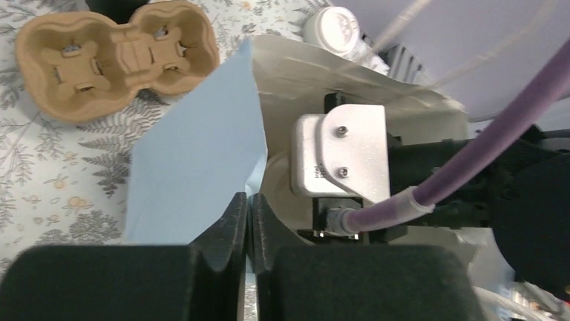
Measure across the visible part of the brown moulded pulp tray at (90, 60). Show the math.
Actual size: about 21.2 cm
Opposite edges: (23, 78), (212, 31)
Apparent size = sqrt((212 - 23)^2 + (78 - 31)^2) = 195 px
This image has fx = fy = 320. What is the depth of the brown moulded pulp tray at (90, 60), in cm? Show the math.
Distance = focal length * actual size / apparent size = 320 * 21.2 / 195 = 34.8 cm
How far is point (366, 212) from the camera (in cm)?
12.5
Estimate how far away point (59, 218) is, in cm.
33.6
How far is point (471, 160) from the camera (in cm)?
8.8
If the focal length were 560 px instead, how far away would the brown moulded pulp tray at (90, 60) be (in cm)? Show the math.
Distance = focal length * actual size / apparent size = 560 * 21.2 / 195 = 60.9 cm
